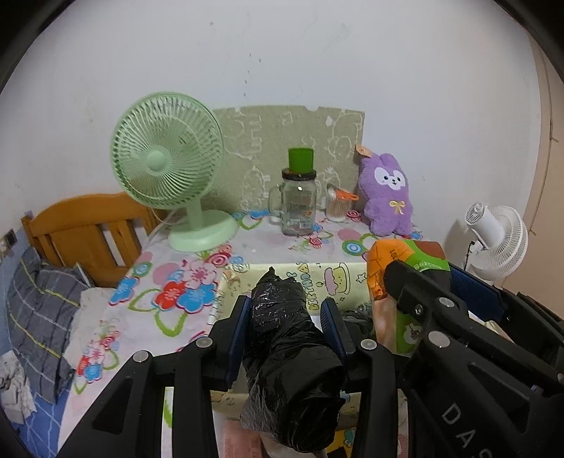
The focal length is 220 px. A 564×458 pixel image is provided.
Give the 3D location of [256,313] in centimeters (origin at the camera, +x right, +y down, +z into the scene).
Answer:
(-1.5, 3.5, 10.8)

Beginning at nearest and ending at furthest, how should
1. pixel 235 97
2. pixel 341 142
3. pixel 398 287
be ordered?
1. pixel 398 287
2. pixel 235 97
3. pixel 341 142

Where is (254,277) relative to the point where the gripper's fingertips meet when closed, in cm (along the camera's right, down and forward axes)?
(-3.4, 0.1, 11.7)

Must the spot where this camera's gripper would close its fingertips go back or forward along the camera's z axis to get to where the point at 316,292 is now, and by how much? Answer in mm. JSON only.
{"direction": "forward", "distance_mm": 128}

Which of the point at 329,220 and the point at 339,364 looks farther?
the point at 329,220

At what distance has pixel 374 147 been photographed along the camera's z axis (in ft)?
1.678

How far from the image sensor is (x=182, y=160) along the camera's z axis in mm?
298

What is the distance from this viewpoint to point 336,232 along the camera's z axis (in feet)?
1.622

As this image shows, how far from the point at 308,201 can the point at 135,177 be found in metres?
0.341

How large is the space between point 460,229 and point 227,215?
881 millimetres

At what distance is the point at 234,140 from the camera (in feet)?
1.606

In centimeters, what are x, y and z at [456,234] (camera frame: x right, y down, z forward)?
(71.2, -4.9, 68.9)

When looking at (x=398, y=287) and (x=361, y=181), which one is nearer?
(x=398, y=287)

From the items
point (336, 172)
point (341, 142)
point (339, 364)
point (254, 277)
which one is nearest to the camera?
point (339, 364)

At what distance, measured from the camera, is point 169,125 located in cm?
26.2

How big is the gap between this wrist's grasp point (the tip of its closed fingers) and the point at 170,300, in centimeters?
27.7

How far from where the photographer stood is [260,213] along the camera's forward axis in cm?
57.8

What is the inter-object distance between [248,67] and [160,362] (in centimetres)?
56.9

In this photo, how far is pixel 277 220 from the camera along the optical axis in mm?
544

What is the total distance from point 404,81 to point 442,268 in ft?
1.963

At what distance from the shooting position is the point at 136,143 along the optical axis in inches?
10.42

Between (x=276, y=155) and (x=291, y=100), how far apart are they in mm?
150

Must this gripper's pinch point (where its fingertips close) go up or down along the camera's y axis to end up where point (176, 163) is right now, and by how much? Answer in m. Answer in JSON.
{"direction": "up", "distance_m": 0.166}

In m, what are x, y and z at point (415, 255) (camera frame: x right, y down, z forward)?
(0.072, 0.005, 0.104)

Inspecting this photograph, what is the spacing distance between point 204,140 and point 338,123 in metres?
0.350

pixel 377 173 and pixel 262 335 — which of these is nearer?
pixel 262 335

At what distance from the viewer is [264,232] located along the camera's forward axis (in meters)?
0.499
